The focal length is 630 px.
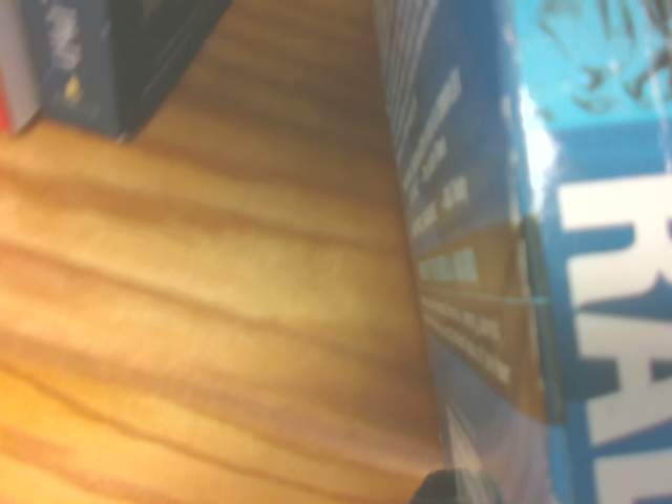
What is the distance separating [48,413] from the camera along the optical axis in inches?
17.25

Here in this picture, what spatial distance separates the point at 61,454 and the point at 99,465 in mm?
26

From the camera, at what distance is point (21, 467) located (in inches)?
16.41

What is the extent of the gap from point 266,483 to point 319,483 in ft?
0.128

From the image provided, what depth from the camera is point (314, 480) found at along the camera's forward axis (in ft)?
1.512

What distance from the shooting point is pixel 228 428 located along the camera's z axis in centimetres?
46.3

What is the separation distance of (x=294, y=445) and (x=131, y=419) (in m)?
0.117

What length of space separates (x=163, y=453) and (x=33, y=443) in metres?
0.084

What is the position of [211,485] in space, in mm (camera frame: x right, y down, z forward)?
(-86, 165, 441)

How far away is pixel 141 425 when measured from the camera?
0.449 metres

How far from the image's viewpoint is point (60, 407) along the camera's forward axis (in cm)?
44.2

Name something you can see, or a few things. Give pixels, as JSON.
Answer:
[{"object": "blue paperback", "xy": [604, 158]}]

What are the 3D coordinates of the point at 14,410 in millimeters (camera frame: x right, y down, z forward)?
(-218, 111, 434)

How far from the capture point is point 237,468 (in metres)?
0.451

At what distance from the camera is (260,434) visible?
0.467 metres
